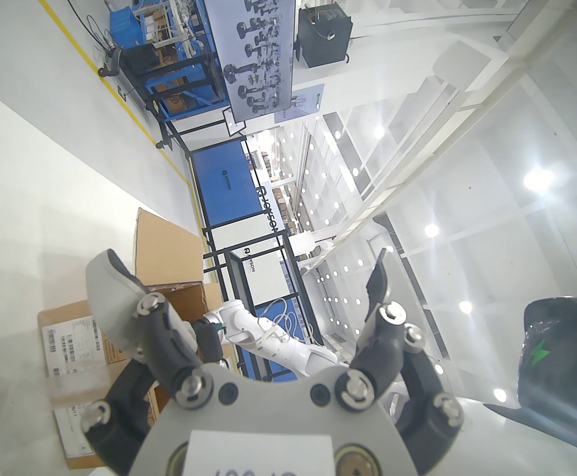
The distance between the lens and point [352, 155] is 4.99 metres.
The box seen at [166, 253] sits 0.41 metres from the camera.
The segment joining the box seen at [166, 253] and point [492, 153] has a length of 4.67 metres.
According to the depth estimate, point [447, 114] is 3.39 metres from the camera.
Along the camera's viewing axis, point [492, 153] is 3.10 metres out.
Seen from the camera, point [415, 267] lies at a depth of 4.71 metres.
